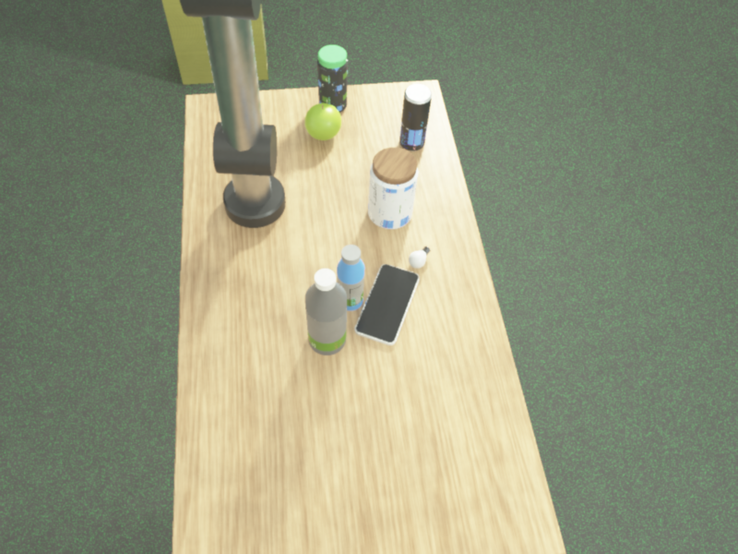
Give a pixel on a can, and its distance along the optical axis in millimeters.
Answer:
(415, 117), 1265 millimeters

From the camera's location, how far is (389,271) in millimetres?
1176

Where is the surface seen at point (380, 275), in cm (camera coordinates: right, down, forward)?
(2.0, -0.2, 117.1)

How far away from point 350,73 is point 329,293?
197.0 cm

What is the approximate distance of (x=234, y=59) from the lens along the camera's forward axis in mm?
949

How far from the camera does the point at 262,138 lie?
1.090 meters

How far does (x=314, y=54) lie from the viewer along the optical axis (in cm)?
278.9

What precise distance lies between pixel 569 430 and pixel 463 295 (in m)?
0.965

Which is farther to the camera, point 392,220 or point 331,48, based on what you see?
point 331,48

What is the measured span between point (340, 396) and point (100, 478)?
108.1 cm

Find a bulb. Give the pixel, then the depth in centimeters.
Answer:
(419,258), 116.9 centimeters

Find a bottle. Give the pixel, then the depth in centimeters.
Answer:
[351, 276], 105.2 centimeters

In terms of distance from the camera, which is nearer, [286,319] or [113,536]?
[286,319]

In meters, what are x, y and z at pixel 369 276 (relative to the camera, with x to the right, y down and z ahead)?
(0.001, -0.001, 1.179)

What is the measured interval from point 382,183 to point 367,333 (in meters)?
0.258

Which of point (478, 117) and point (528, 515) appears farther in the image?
point (478, 117)

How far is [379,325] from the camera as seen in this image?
1.116m

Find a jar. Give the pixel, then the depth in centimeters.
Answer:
(333, 77), 130.8 centimeters

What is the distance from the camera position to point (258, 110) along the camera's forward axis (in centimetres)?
104.9

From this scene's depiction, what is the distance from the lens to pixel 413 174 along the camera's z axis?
3.727 ft

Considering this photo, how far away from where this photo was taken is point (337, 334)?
1041mm
